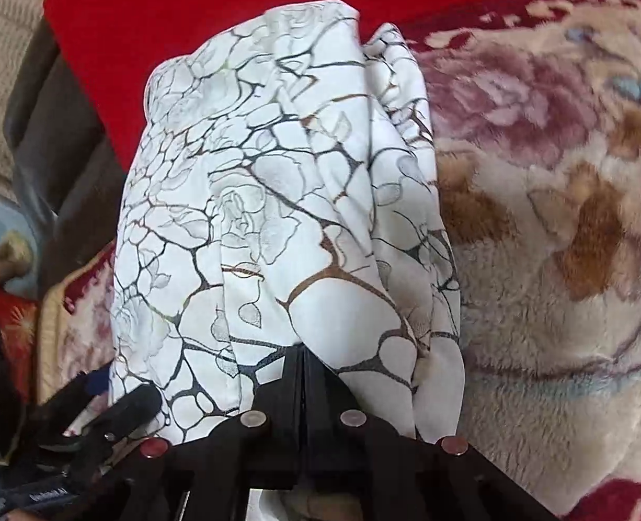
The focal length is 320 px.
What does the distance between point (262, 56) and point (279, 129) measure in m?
0.070

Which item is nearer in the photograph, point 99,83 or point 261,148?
point 261,148

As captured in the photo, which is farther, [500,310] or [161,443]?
[500,310]

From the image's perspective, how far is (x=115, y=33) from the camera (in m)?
0.311

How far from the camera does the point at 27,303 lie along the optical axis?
0.596 meters

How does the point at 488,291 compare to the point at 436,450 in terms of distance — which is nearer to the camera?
the point at 436,450

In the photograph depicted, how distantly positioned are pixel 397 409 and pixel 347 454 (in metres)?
0.031

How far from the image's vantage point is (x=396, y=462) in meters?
0.062

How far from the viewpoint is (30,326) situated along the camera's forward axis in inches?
22.44

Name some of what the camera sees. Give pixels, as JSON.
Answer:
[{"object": "blanket", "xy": [586, 241]}]

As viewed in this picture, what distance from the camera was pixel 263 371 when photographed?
0.391ft

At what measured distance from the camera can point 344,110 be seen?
0.150m

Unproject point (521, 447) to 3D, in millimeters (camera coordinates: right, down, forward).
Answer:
(110, 99, 128)

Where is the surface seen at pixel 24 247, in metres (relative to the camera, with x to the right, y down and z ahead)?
(-0.848, -0.044, 0.640)

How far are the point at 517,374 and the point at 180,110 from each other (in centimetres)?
28.0

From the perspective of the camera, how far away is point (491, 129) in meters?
0.217

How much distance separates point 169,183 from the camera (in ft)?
0.602

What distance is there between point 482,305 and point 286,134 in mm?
144
